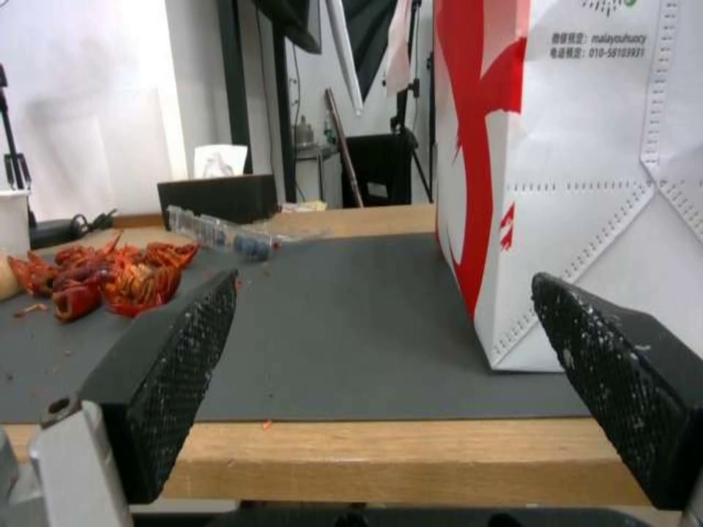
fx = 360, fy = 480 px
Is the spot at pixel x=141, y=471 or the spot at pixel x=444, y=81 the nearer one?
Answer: Looks like the spot at pixel x=141, y=471.
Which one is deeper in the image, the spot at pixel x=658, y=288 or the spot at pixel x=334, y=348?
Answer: The spot at pixel x=334, y=348.
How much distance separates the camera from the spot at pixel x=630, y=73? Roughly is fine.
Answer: 8 in or so.
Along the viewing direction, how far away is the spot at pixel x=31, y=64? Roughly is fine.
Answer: Around 33 in.
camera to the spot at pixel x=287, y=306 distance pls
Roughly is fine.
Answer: I'd estimate 15 in.
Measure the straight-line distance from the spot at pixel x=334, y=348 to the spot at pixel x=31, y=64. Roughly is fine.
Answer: About 40 in apart.
